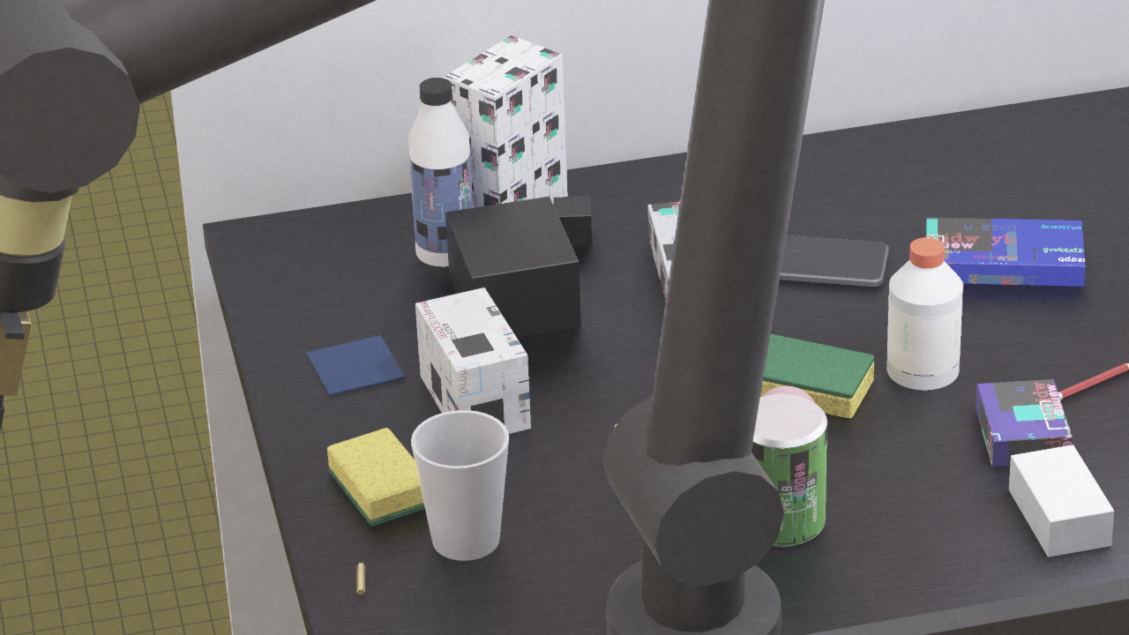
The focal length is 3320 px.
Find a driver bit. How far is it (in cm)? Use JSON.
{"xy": [361, 578], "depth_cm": 273.8}
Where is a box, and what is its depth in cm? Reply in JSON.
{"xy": [1061, 501], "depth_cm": 274.4}
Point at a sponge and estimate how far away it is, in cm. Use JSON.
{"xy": [819, 373], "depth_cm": 292.3}
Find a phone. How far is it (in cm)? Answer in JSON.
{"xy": [833, 261], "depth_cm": 310.7}
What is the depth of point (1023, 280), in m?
3.074
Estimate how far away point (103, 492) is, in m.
4.420
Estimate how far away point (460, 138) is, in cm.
307.2
